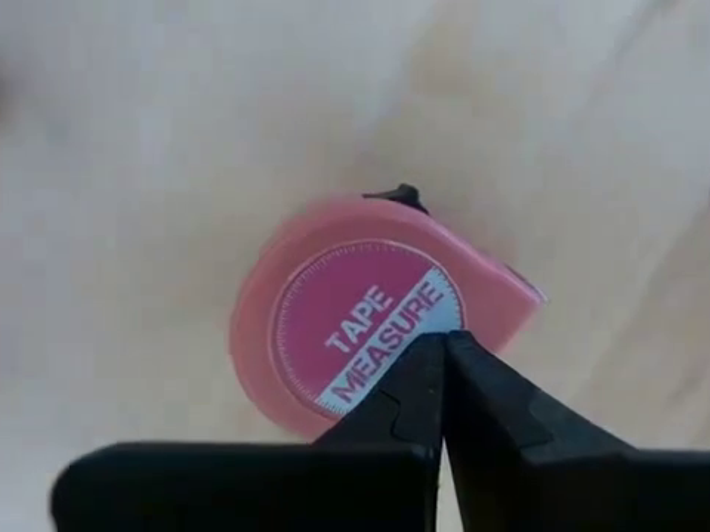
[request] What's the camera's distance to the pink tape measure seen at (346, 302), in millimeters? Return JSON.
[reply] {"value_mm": 102}
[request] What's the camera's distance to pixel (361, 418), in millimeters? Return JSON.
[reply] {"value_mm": 64}
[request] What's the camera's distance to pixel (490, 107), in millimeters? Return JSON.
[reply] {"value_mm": 112}
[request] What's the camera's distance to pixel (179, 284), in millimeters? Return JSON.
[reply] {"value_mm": 116}
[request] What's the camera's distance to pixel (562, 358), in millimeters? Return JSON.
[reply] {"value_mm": 130}
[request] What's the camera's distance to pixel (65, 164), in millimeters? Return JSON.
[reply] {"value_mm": 107}
